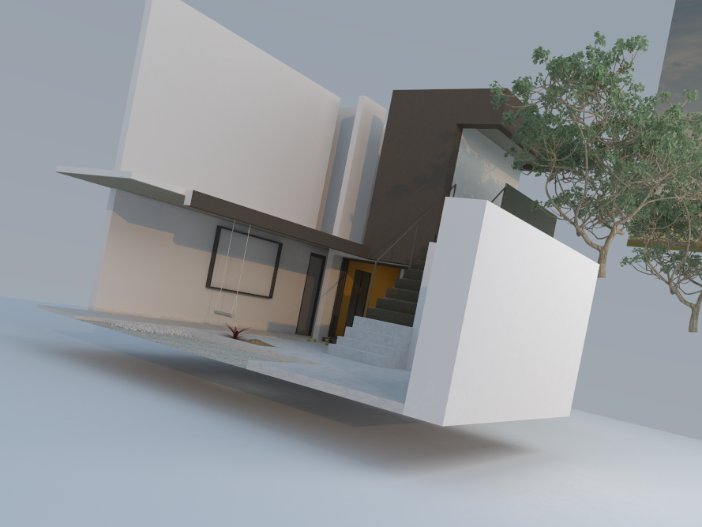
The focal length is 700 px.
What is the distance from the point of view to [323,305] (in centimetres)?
1630

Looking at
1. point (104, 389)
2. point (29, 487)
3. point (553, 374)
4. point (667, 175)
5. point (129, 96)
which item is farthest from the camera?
point (129, 96)

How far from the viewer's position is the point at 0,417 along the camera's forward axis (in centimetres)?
660

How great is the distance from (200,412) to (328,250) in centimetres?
917

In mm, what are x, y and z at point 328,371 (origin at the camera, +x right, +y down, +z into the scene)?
(-301, 1423, 9112)

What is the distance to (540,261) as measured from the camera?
858 centimetres

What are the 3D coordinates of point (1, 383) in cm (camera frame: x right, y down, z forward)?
(-407, 140, 815)

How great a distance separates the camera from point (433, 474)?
24.9ft

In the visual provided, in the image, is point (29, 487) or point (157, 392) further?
point (157, 392)

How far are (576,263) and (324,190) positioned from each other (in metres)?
9.22

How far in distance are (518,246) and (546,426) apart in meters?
7.16

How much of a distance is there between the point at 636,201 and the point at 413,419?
980 cm

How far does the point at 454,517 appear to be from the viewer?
238 inches

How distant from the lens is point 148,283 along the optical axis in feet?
43.4

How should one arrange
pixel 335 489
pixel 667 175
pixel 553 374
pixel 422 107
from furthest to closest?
1. pixel 422 107
2. pixel 667 175
3. pixel 553 374
4. pixel 335 489

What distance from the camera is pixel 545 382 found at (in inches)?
368

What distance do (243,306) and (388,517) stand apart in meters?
10.1

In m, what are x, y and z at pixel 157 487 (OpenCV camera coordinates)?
(-1.51, 1.75, 5.38)

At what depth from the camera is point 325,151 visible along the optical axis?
55.6ft

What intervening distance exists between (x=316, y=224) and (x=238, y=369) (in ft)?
15.6

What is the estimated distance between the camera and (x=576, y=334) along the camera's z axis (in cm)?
1011

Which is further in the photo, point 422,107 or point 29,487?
point 422,107
